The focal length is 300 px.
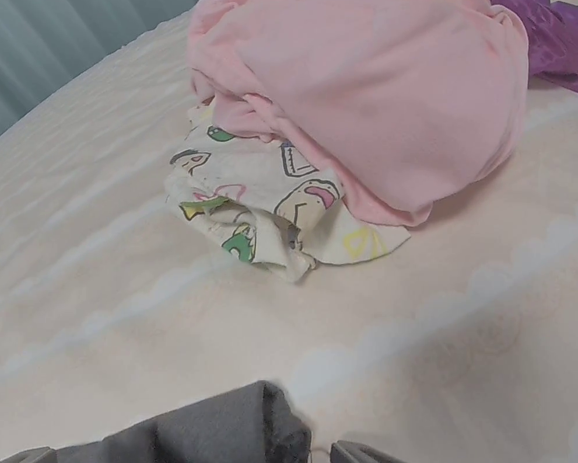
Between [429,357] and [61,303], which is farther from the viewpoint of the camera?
[61,303]

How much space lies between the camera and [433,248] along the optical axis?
0.148m

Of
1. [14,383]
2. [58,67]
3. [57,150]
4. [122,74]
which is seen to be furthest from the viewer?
[58,67]

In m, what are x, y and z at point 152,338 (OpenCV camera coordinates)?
(-0.069, 0.055, 0.138)

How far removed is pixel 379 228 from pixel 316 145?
0.164 ft

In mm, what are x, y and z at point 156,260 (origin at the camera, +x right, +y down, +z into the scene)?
(-81, 16, 174)

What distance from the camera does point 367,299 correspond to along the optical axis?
135 mm

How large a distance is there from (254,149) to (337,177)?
2.42 inches

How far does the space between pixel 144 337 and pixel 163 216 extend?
9.1 cm

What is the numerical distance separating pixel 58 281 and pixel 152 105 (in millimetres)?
255

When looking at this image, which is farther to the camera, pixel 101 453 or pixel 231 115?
pixel 231 115

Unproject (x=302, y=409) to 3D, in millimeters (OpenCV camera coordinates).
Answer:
(9, 68, 107)

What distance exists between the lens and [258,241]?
0.135 metres

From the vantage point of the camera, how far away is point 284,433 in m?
0.095

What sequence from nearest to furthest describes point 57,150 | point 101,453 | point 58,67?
point 101,453
point 57,150
point 58,67

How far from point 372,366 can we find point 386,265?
0.157 feet

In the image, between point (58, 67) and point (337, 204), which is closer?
point (337, 204)

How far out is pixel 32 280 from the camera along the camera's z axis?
0.191 meters

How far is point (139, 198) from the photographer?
0.724ft

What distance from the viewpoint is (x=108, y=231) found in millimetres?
204

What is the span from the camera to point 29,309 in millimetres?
169

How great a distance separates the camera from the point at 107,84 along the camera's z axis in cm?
52.7

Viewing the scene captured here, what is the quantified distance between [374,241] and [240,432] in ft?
0.330
